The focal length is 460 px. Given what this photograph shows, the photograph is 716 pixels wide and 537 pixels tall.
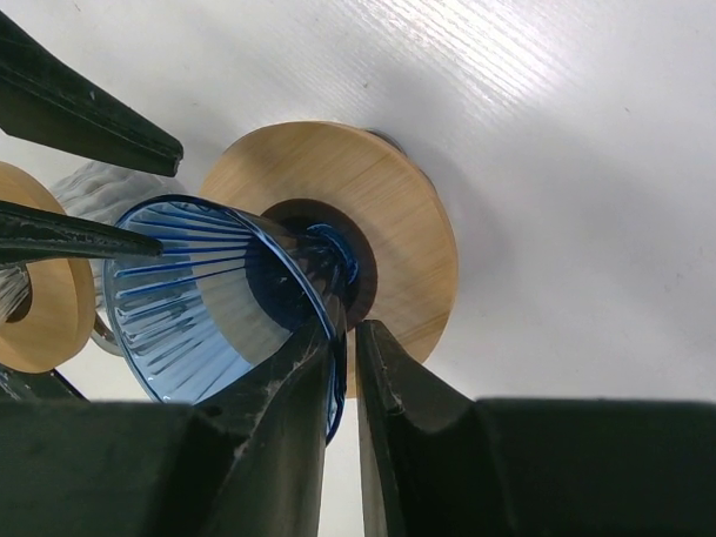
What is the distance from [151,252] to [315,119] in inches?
6.53

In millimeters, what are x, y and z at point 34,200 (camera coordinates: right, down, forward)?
(-159, -34, 222)

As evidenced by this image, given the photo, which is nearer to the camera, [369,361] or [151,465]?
[151,465]

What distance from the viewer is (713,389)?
242 mm

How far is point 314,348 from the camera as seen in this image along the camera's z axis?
10.8cm

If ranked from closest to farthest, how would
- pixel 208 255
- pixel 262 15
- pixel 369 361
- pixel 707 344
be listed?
pixel 369 361 → pixel 208 255 → pixel 707 344 → pixel 262 15

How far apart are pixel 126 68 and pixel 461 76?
222mm

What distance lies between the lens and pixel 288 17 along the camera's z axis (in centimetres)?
25.6

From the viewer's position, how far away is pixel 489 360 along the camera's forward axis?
27.9 centimetres

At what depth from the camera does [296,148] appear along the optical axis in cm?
17.7

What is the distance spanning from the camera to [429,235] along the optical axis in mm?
172

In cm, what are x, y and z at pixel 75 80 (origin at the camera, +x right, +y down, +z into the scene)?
(-6.5, -4.4, 10.4)

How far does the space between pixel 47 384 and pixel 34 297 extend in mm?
268

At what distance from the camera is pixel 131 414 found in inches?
1.26

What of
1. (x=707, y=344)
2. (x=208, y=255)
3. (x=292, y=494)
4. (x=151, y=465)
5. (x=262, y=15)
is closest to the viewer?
(x=151, y=465)

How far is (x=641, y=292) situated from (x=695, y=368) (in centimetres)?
5.0

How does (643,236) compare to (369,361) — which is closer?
(369,361)

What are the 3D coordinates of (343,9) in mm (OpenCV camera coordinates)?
(-8, -139, 245)

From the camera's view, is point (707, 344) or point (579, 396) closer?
point (707, 344)

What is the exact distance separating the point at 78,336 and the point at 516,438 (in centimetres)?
26.6

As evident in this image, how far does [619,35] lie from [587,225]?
0.089m

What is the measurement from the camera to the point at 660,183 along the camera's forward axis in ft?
0.726

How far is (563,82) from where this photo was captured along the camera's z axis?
222mm
